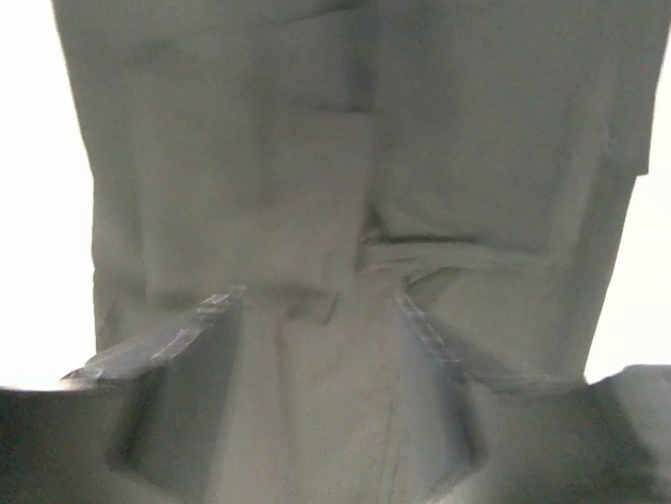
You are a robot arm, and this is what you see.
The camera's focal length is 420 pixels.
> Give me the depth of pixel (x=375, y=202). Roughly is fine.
The camera sees pixel (x=375, y=202) at a depth of 27 cm.
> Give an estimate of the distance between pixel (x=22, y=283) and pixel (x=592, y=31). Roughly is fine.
Going straight from pixel (x=22, y=283) to pixel (x=592, y=31) covers 42 cm.
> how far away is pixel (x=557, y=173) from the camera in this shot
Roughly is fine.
Seen from the camera, pixel (x=557, y=173) lies at a depth of 25 cm.
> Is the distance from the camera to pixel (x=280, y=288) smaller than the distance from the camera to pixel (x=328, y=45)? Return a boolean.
False
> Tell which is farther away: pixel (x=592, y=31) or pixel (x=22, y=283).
Of pixel (x=592, y=31) and pixel (x=22, y=283), the one farther from the camera is pixel (x=22, y=283).
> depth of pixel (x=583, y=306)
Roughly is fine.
The depth of pixel (x=583, y=306) is 29 cm.
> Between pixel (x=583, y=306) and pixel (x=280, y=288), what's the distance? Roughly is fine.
In the real scene, pixel (x=583, y=306) and pixel (x=280, y=288) are separated by 21 cm, point to point.
